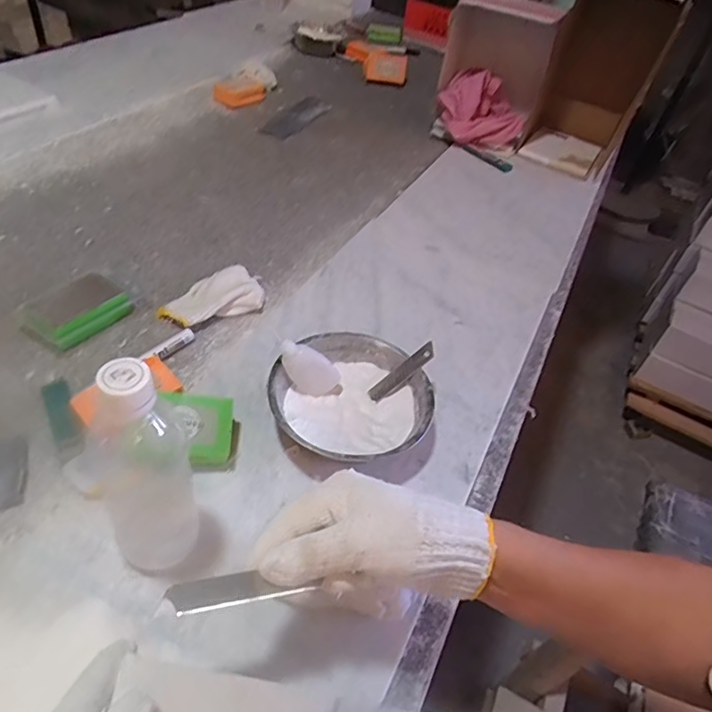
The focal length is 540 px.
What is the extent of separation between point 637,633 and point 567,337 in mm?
1758

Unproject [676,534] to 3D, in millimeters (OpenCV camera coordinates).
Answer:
(401, 223, 671)

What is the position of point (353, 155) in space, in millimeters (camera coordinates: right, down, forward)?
(-4, -376, 1010)

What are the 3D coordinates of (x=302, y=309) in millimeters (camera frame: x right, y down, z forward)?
(-69, -59, 682)

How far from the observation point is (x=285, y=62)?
1.334 meters

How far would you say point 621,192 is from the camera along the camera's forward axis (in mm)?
2565

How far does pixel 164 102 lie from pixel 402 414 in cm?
88.7

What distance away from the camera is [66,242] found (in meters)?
0.726

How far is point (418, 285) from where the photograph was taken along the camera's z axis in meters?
0.728

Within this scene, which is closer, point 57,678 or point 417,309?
point 57,678

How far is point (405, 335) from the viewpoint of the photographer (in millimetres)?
674

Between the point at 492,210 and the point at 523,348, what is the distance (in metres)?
0.347

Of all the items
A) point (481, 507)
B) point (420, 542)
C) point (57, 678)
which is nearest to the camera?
point (420, 542)

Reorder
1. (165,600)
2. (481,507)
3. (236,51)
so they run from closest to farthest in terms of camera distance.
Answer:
(165,600)
(481,507)
(236,51)

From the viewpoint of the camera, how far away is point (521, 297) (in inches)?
30.51

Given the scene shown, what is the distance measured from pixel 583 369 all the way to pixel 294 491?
5.317ft

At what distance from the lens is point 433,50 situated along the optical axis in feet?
4.716

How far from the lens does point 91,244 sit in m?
0.724

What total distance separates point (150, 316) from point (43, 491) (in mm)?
240

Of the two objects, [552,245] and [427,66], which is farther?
[427,66]

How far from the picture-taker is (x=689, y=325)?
1589mm

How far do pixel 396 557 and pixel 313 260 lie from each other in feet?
1.686

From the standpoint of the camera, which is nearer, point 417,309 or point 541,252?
point 417,309
